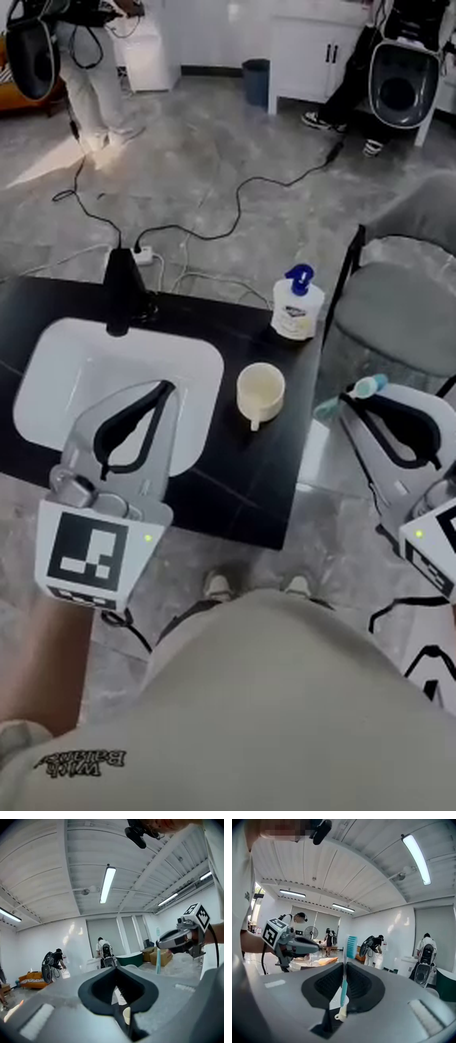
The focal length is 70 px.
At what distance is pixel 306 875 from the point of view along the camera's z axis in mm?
1489

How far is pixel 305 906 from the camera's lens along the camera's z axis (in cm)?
379.2

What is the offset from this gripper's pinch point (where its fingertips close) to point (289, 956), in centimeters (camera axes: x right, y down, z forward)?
(-18.3, 3.8, 7.3)

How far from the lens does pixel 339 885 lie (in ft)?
6.385

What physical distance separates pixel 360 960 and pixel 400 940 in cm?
183.7

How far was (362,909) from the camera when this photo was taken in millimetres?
3078

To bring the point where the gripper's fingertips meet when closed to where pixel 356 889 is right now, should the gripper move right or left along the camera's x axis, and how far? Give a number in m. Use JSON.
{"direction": "right", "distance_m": 0.424}

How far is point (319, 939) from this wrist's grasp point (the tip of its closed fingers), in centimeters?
451.8

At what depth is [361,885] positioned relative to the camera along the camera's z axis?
5.787 feet

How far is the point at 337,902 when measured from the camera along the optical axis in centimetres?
330.9

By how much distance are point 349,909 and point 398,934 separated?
92.52 inches

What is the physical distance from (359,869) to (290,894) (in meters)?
3.562

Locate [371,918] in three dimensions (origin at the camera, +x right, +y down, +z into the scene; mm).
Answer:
(1502, -650, 3379)

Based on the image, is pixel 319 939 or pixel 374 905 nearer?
pixel 374 905

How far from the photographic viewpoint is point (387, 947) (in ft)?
7.734

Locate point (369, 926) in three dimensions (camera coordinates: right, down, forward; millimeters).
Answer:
(1413, -224, 3436)

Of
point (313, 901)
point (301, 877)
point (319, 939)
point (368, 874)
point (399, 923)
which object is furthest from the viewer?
point (319, 939)

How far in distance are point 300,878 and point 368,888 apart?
2.295m

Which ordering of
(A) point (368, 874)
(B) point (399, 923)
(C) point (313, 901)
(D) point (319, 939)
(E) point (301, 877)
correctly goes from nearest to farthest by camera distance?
(A) point (368, 874) < (E) point (301, 877) < (B) point (399, 923) < (C) point (313, 901) < (D) point (319, 939)

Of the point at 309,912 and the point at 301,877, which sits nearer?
the point at 301,877

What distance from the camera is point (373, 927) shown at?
10.633ft

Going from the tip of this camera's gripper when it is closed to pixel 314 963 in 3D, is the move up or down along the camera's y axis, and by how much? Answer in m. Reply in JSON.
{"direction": "down", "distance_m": 0.892}

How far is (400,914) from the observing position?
6.670 ft

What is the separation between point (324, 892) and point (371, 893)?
5.838 feet

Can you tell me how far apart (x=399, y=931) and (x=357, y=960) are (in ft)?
7.523

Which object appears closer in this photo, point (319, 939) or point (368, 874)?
point (368, 874)

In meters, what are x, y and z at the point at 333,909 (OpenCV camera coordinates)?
(-0.748, -1.505, 4.431)
